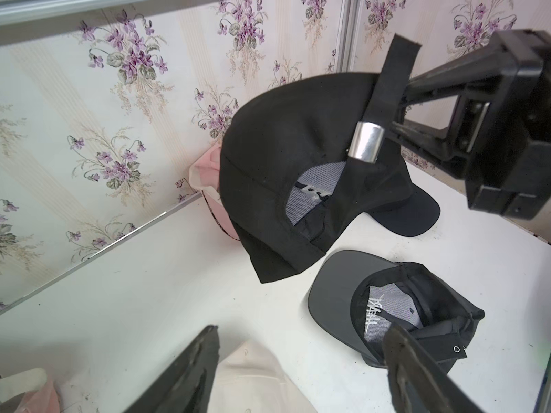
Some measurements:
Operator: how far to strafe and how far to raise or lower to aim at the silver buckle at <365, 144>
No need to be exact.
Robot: Right 1 inch; up 2 inches.
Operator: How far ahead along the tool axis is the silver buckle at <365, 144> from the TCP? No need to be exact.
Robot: Approximately 3 inches.
